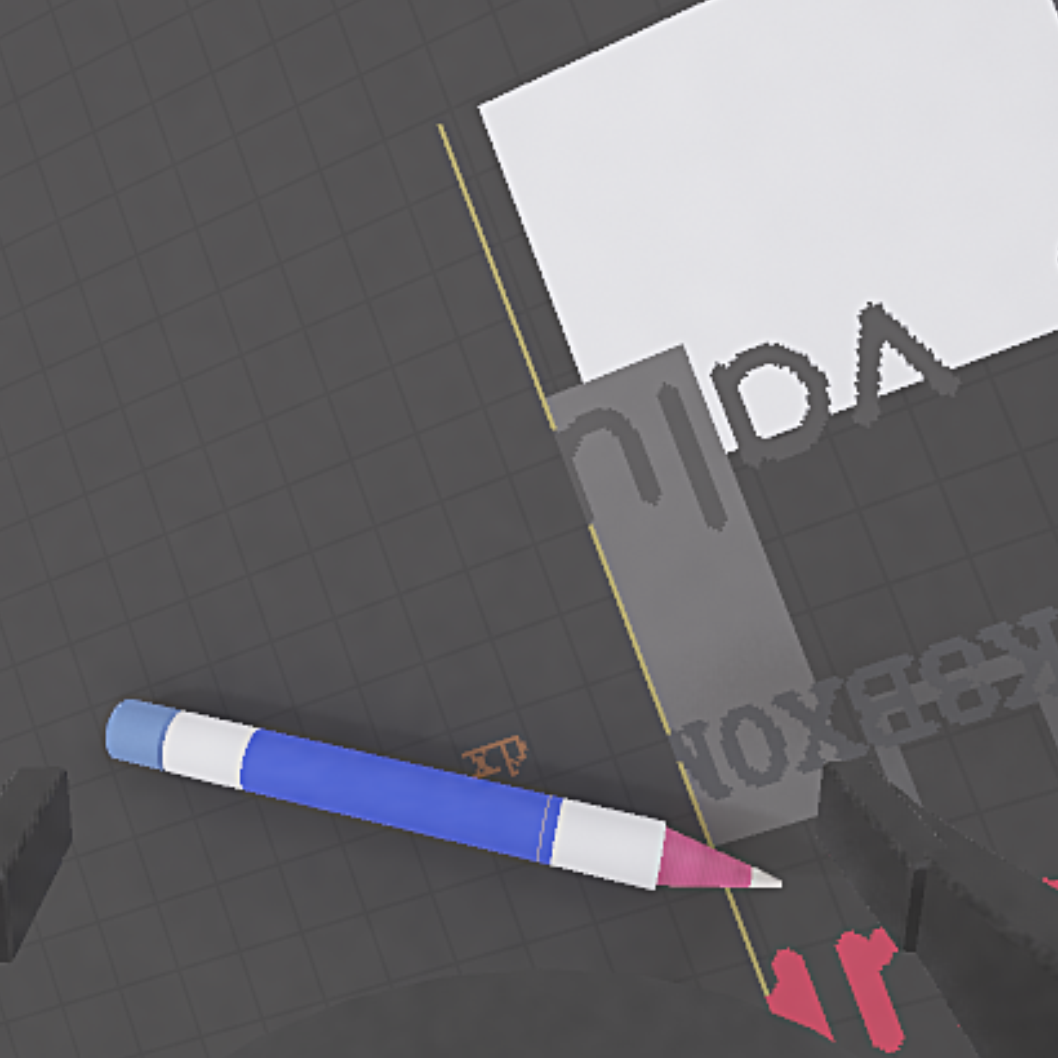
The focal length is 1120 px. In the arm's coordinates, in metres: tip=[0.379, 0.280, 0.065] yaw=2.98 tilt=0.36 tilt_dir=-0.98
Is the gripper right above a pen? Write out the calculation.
Pen: pixel (421, 798)
Going straight down, the gripper lands at: (485, 756)
Offset right in the picture: about -0.009 m
Offset up in the picture: about -0.006 m
Picture right, in the arm's axes = (cos(yaw), sin(yaw)) = (cos(2.98), sin(2.98)) = (-0.987, 0.161)
Picture up, in the arm's axes = (-sin(yaw), cos(yaw)) = (-0.161, -0.987)
Move = offset right * picture right + offset up * picture up = -0.009 * (-0.987, 0.161) + (-0.006) * (-0.161, -0.987) = (0.010, 0.004) m
New position = tip + move = (0.379, 0.280) + (0.010, 0.004) = (0.389, 0.284) m
Length of the move = sqrt(0.010^2 + 0.004^2) = 0.011 m
Lined up (within 0.02 m)? 0.011 < 0.02, so yes
